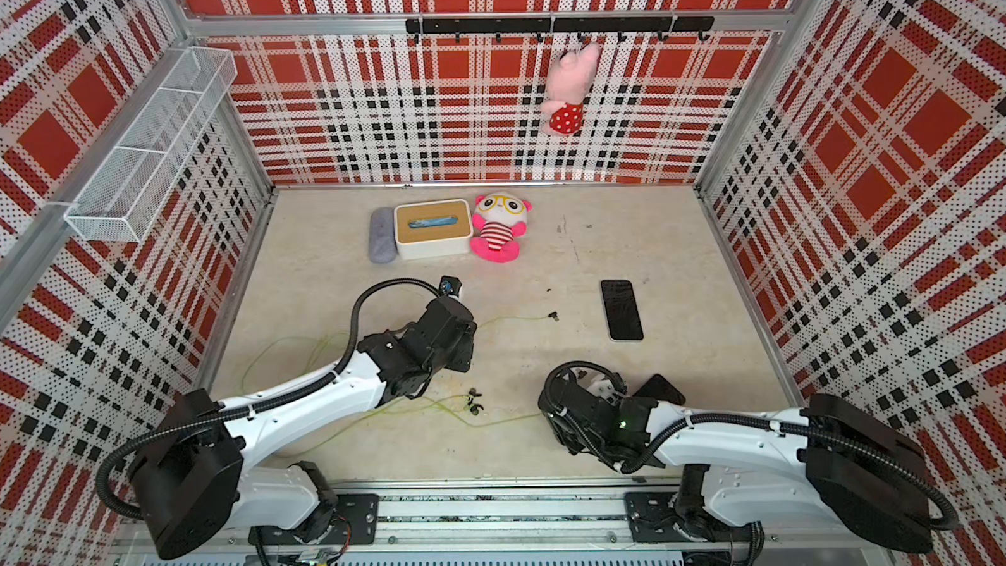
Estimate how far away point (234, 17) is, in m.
0.91
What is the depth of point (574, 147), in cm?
121.6
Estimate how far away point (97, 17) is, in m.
0.72
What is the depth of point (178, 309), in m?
0.91
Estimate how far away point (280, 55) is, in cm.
97.7
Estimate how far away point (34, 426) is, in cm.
60.8
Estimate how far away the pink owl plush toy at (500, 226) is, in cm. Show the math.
Edges: (497, 263), (503, 190)
Real size ≈ 18.0 cm
Size in pixels = √((503 - 497)² + (263 - 190)²) = 73 px
Focal length ≈ 460 px
Depth = focal length × real size / size in pixels = 460 × 18.0 / 73 = 113.4 cm
